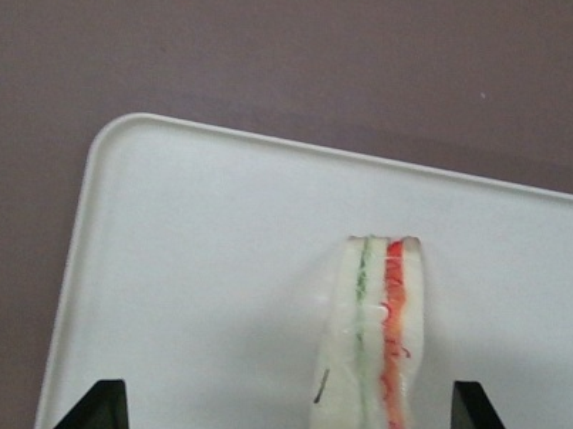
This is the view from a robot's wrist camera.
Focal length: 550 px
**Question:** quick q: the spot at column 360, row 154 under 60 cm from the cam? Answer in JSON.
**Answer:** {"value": true}

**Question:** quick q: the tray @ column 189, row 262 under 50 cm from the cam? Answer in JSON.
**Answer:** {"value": true}

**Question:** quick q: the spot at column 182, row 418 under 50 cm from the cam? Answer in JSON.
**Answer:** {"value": true}

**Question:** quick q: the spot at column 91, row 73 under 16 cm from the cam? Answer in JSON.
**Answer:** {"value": false}

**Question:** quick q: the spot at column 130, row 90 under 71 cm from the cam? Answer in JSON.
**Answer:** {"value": true}

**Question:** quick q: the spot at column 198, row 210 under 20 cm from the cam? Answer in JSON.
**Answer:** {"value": false}

